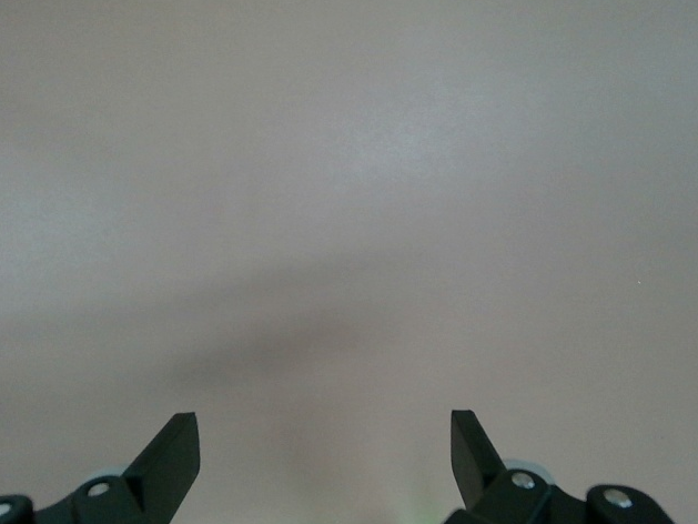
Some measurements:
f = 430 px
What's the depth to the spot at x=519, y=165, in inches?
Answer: The spot at x=519, y=165 sits about 23.4 in away.
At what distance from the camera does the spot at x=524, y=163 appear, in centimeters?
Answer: It's roughly 59.4 cm from the lens.
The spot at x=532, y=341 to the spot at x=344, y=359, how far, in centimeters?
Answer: I'd say 28.1 cm.
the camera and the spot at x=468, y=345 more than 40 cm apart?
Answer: Yes.
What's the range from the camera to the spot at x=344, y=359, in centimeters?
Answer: Estimated at 64.5 cm.
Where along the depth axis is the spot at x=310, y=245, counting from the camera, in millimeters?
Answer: Somewhere near 618 mm.
